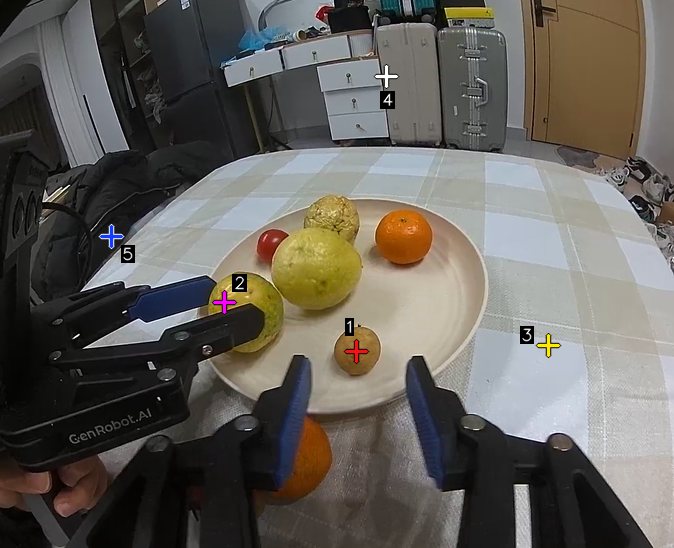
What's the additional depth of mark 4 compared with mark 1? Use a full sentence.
Behind mark 1, at a greater camera distance, sits mark 4, by 1521 mm.
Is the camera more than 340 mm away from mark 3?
no
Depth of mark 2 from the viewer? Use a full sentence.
Mark 2 appears at a camera distance of 169 mm.
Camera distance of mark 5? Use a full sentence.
Looking through the camera, mark 5 is about 626 mm away.
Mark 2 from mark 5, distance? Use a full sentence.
Mark 2 and mark 5 sit about 705 mm from each other.
